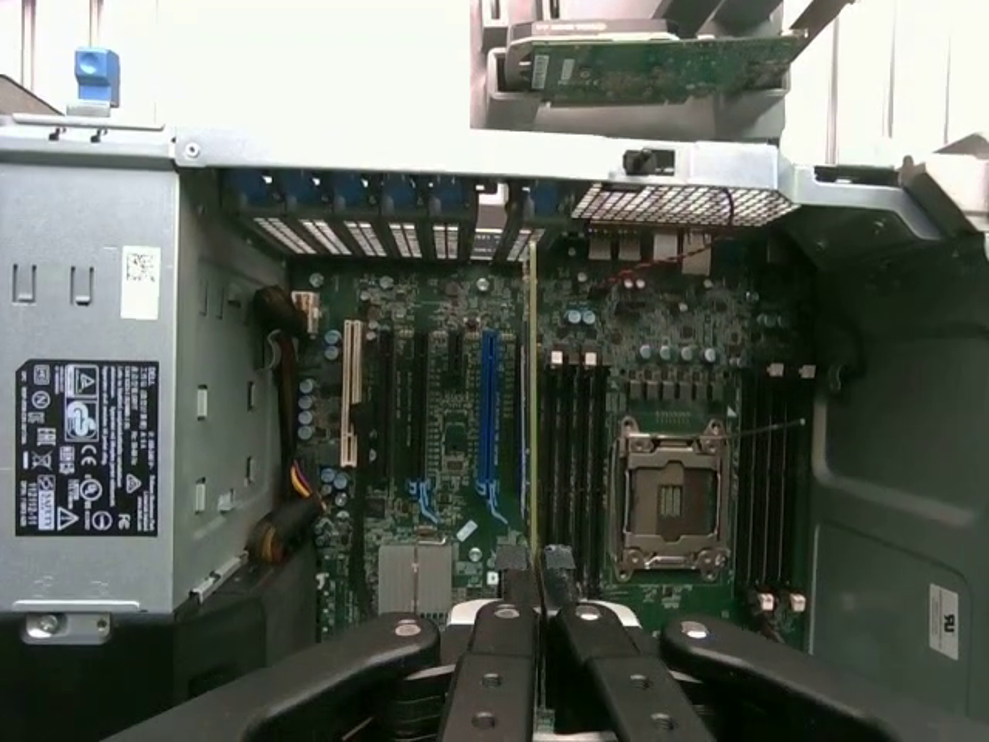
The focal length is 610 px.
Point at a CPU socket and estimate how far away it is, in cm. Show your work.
Pixel: (671, 490)
Edge pixels: (668, 570), (670, 437)
Apparent size = sqrt((670 - 668)**2 + (570 - 437)**2) = 133 px
Actual size ~ 8.3 cm
Depth = focal length * actual size / apparent size = 610 * 8.3 / 133 = 38.1 cm
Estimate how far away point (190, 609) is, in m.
0.231
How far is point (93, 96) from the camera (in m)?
0.222
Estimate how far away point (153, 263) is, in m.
0.221
